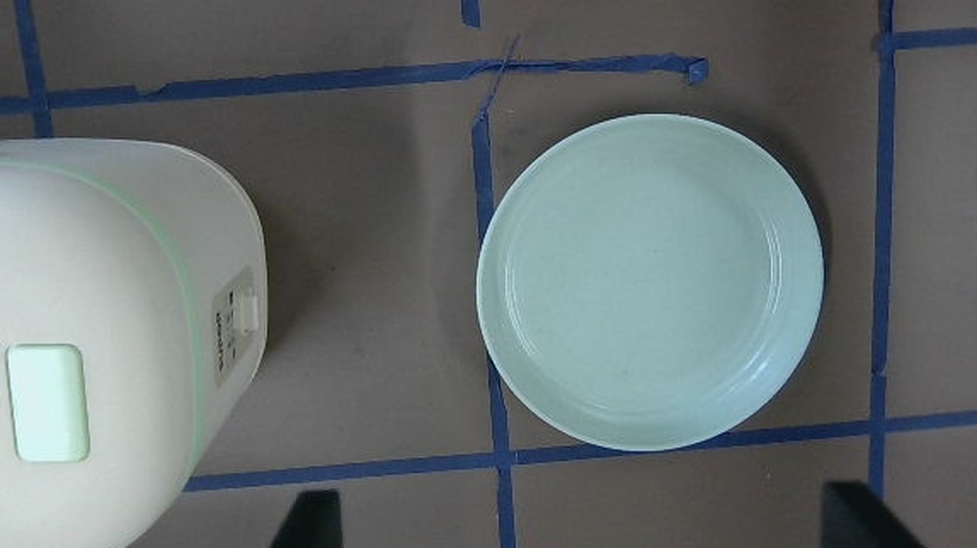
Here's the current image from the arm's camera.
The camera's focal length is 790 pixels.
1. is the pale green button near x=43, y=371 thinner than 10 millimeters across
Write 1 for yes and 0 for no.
0
